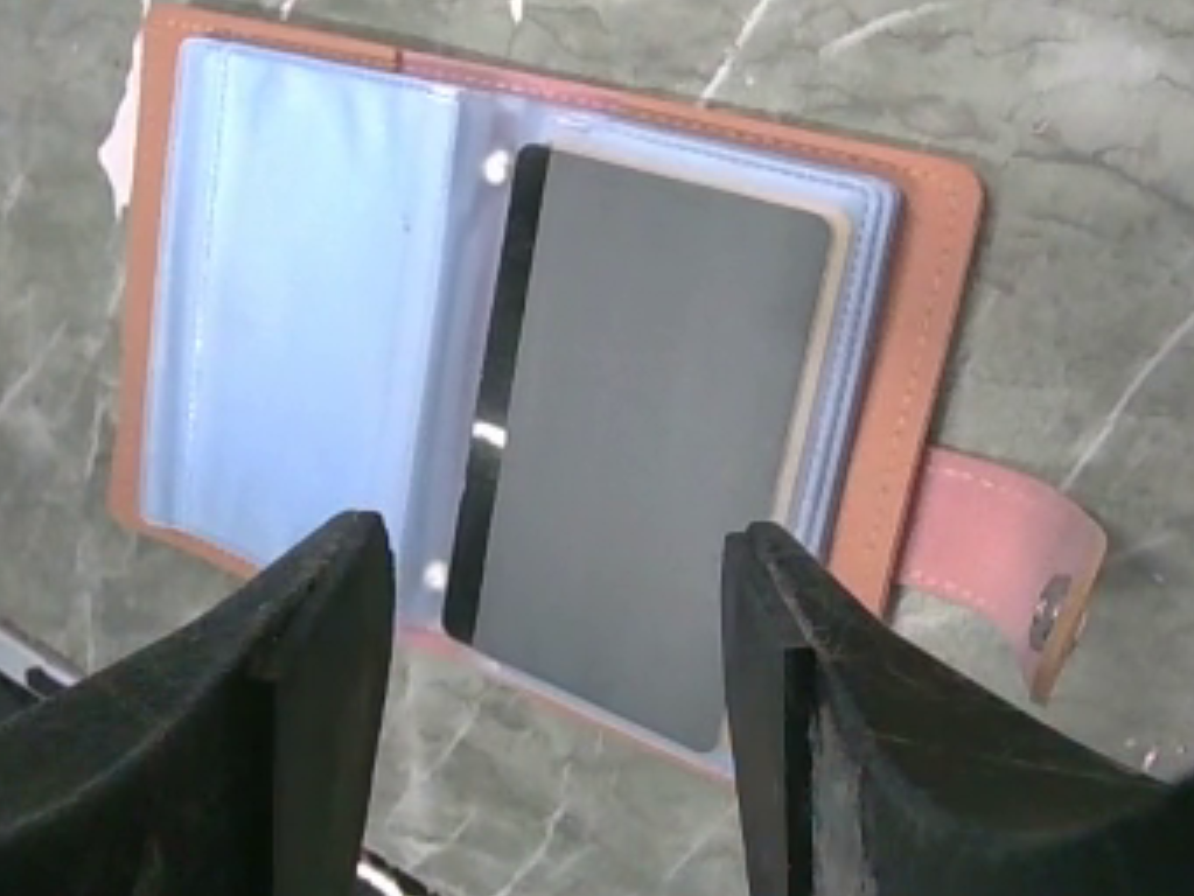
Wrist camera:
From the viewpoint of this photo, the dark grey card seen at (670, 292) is 8.2 in away.
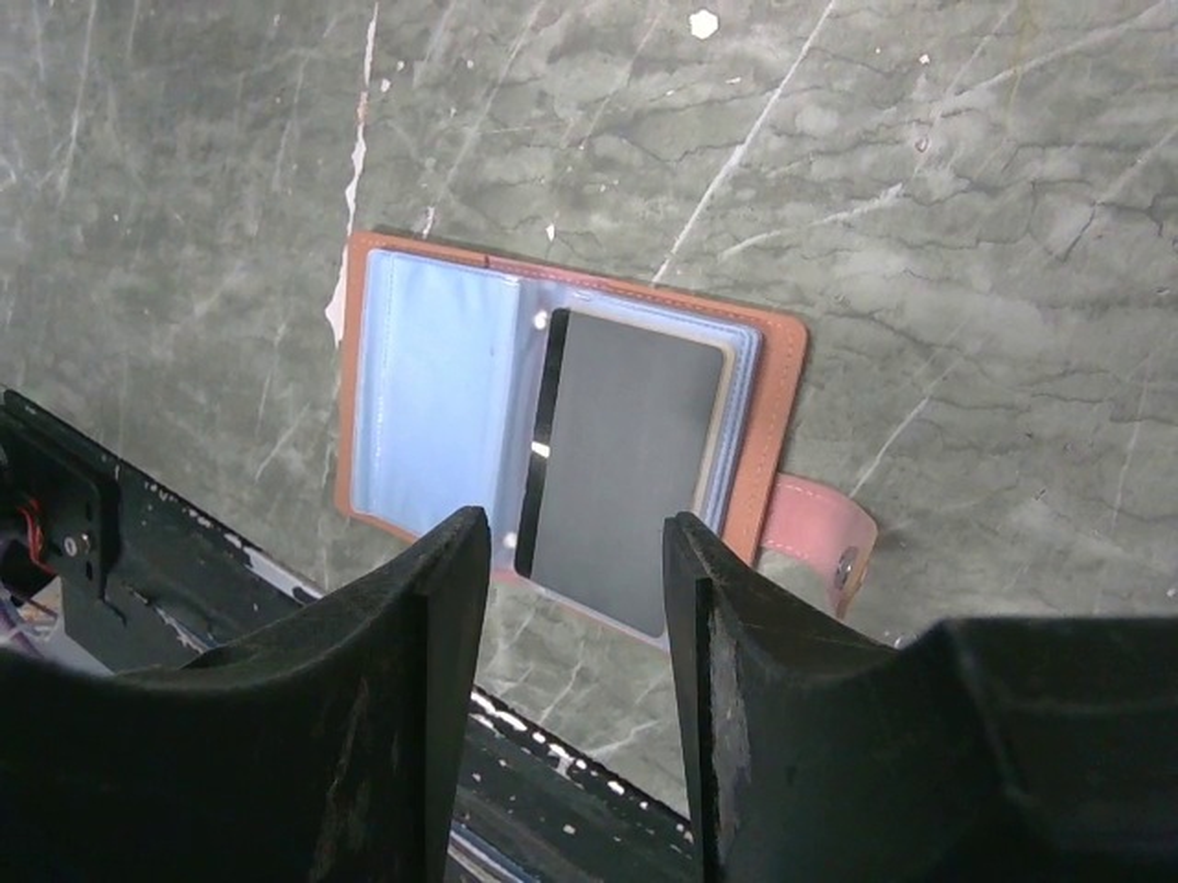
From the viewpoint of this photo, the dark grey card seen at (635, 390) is 7.9 in away.
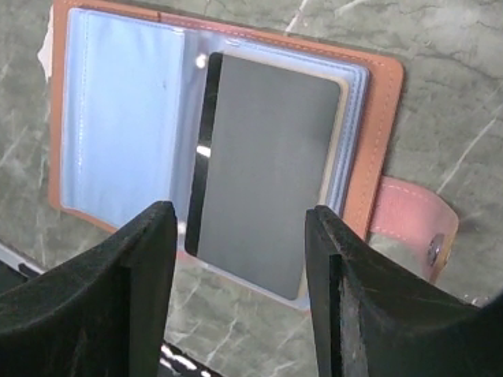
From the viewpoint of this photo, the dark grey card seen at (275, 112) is 7.8 in away.
